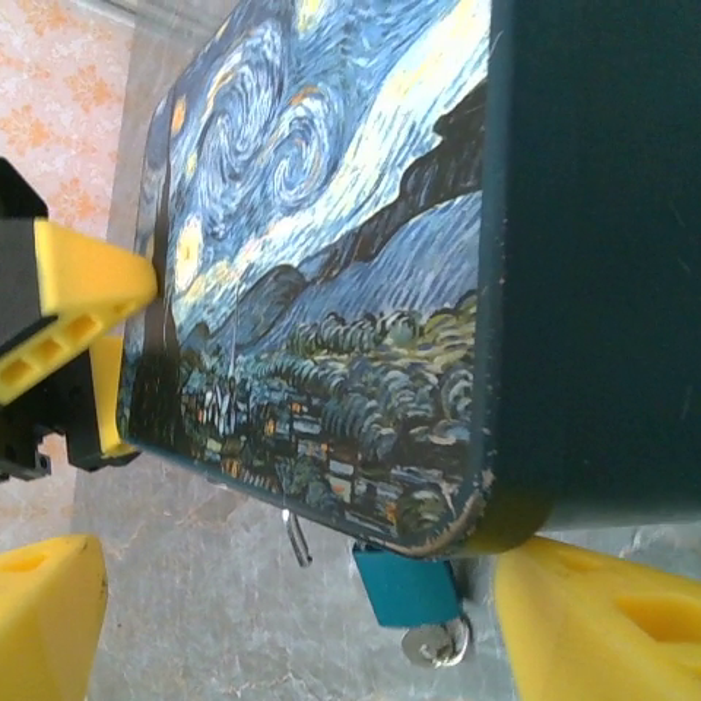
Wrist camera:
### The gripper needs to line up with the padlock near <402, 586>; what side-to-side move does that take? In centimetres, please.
2.8 centimetres right.

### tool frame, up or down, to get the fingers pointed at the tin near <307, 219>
Up.

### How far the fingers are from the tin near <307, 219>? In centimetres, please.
About 6.2 centimetres.

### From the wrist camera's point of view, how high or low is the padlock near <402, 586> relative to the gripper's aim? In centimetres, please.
5.3 centimetres down.

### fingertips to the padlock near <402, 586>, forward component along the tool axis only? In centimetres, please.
About 4.1 centimetres.

